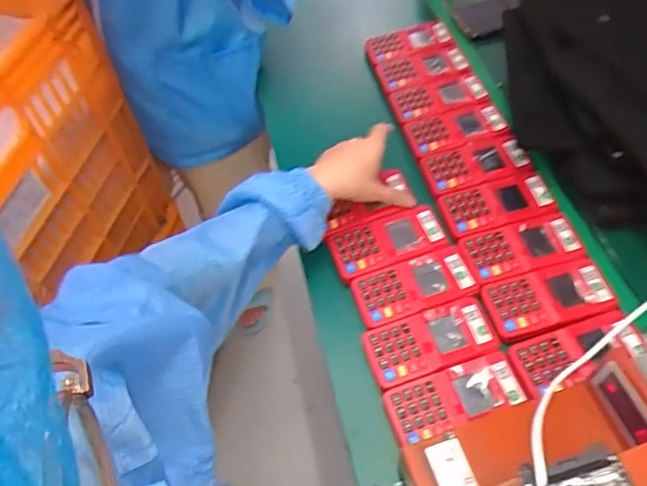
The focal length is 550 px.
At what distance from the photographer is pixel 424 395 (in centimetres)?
49.9

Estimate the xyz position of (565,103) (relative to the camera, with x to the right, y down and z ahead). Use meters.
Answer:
(0.251, -0.145, 0.568)

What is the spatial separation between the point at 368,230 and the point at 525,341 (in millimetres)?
195

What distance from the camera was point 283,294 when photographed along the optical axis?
1.334 metres

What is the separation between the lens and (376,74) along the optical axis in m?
0.750

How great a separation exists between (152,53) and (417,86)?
0.364 meters

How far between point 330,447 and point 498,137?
82.1 centimetres

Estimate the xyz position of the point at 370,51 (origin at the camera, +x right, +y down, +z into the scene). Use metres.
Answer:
(0.066, -0.268, 0.765)

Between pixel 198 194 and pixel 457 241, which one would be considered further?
pixel 198 194

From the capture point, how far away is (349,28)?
0.934 metres

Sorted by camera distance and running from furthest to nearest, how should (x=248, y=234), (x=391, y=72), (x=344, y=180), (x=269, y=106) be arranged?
1. (x=269, y=106)
2. (x=391, y=72)
3. (x=344, y=180)
4. (x=248, y=234)

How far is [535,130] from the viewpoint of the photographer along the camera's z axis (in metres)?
0.604

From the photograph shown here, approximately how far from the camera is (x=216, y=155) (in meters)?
1.038

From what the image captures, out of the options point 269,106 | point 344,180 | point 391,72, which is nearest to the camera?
point 344,180

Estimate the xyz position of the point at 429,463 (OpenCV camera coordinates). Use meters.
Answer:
(0.082, 0.171, 0.424)

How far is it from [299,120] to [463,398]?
0.639 metres

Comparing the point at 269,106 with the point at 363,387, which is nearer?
the point at 363,387

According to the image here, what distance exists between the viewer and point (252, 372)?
51.43 inches

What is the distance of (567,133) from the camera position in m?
0.572

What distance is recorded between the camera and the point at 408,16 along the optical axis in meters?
0.954

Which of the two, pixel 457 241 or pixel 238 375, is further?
pixel 238 375

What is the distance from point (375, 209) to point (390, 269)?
0.252ft
